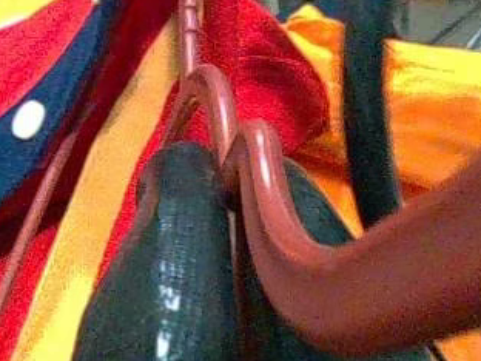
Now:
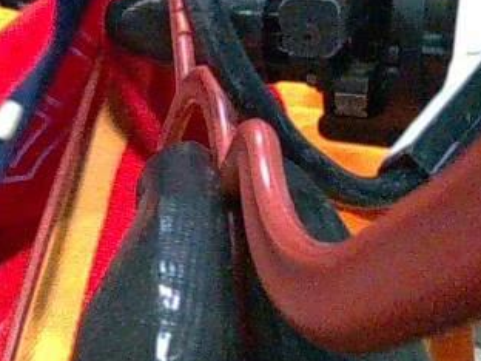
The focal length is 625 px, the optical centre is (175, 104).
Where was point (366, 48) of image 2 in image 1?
moved
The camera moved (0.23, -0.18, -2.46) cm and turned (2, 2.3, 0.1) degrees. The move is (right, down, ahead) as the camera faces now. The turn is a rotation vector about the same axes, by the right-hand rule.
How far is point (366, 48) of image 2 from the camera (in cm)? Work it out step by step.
Same point in image 1: it moved, so can't triangulate
Estimated depth ≈ 15.7 cm
